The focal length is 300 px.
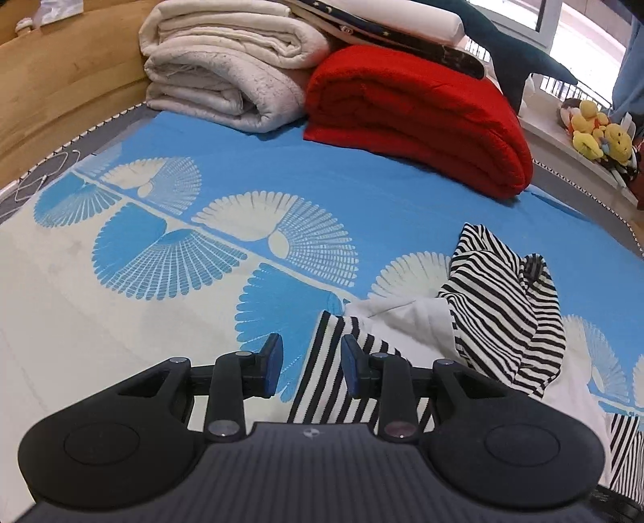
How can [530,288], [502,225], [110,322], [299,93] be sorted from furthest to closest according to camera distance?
[299,93] → [502,225] → [530,288] → [110,322]

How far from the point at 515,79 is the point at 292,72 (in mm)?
602

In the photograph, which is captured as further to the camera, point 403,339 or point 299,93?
point 299,93

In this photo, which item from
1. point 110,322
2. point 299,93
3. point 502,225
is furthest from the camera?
point 299,93

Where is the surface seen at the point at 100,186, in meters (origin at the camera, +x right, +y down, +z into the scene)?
(-0.453, -0.175, 0.500)

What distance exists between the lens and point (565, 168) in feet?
2.74

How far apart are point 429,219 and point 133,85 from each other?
990 mm

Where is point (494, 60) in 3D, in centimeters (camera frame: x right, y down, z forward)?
(48.2, -56.1, 55.4)

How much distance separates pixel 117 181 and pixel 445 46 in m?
0.79

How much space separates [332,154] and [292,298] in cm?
40.1

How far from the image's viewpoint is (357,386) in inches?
3.85

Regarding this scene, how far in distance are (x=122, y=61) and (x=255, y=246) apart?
85.0cm

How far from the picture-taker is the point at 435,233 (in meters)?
0.51

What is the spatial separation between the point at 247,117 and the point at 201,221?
1.206 feet

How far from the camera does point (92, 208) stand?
454 millimetres

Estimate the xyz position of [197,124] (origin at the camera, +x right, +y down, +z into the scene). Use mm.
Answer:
(-315, -388, 693)

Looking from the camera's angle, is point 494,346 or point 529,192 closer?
point 494,346

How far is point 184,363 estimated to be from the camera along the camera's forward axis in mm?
92

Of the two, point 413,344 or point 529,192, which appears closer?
point 413,344

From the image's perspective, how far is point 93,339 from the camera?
299 mm

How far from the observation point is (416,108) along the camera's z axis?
540mm

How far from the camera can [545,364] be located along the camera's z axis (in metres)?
0.32

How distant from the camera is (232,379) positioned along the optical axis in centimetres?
8.3
